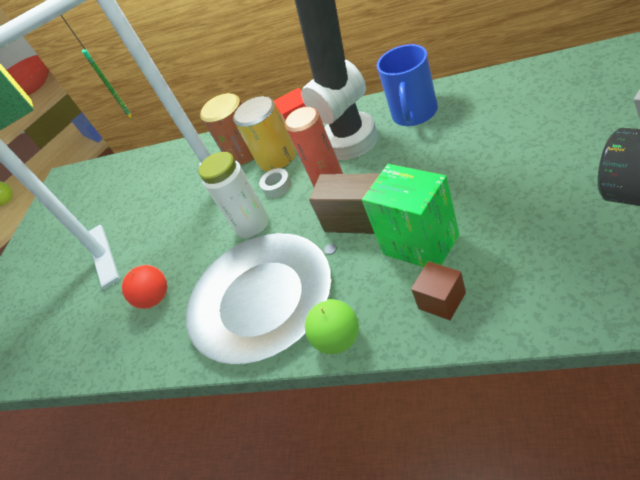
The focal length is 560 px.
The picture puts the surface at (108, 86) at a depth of 809 mm.
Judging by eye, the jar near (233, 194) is 806 mm from the camera.
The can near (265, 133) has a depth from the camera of 906 mm.
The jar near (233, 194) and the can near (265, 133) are 151 mm apart.
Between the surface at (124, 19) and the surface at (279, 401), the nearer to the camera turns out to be the surface at (124, 19).
